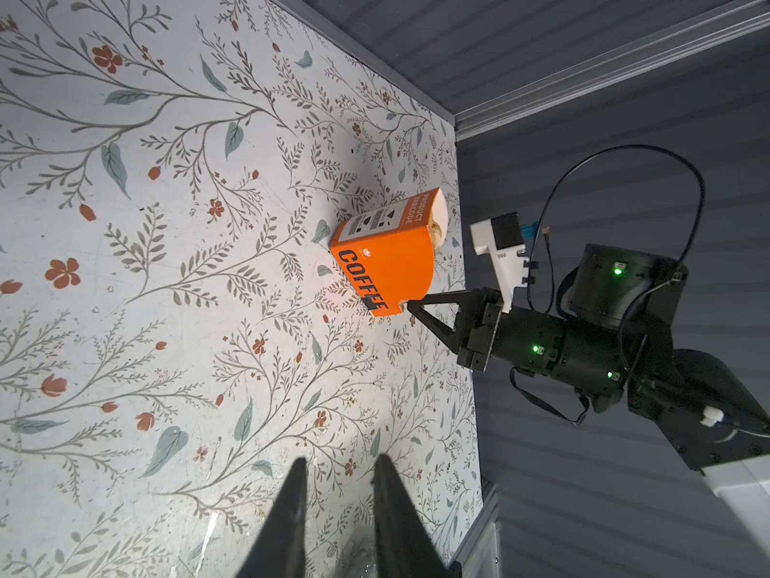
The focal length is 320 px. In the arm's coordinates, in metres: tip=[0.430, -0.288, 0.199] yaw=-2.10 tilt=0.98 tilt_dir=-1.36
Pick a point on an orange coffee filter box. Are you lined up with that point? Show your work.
Orange coffee filter box: at (383, 245)
Going straight down, the gripper lands at: (135, 399)
Error right in the picture: about 0.184 m
Error up in the picture: about 0.118 m
Picture right, in the arm's axes = (cos(yaw), sin(yaw)) = (cos(-2.10), sin(-2.10)) = (-0.505, -0.863)
Picture up, in the arm's axes = (-sin(yaw), cos(yaw)) = (0.863, -0.505)
Move = error right * picture right + error up * picture up = 0.184 * (-0.505, -0.863) + 0.118 * (0.863, -0.505) = (0.009, -0.218) m
Goal = tip + move = (0.430, -0.288) + (0.009, -0.218) = (0.439, -0.506) m
Distance to move = sqrt(0.009^2 + (-0.218)^2) = 0.218 m
Lined up (within 0.02 m)? 0.218 >= 0.02, so no
